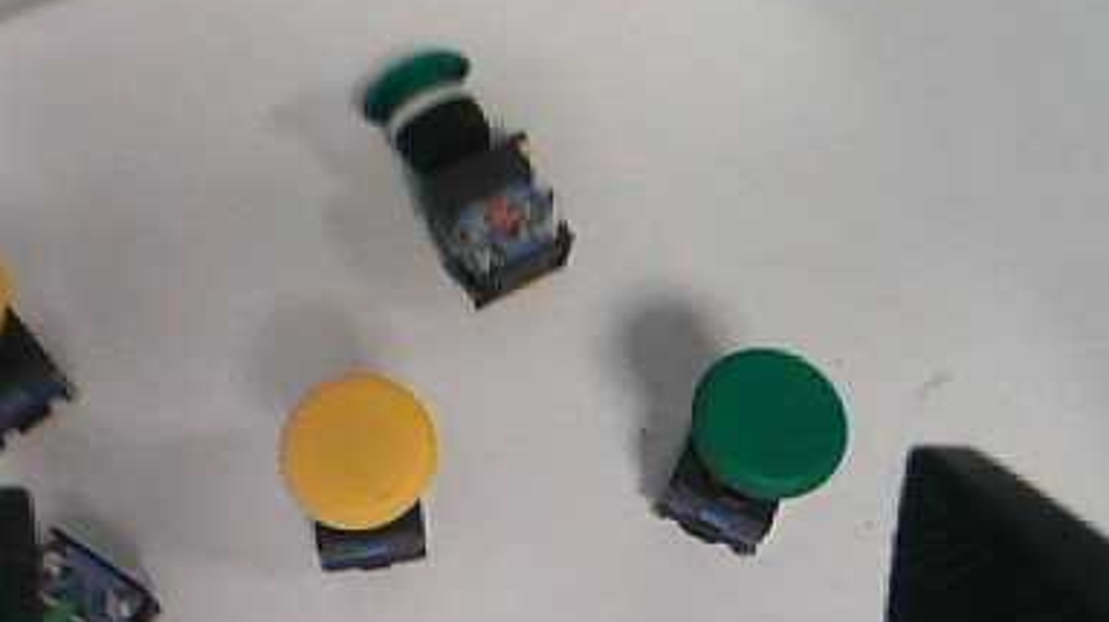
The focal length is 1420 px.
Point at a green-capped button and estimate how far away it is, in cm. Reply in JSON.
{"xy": [768, 409], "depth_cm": 35.7}
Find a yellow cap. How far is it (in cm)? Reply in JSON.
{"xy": [363, 432], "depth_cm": 35.1}
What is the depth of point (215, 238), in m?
0.456
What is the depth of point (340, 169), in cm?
46.8
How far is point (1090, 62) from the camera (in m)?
0.488
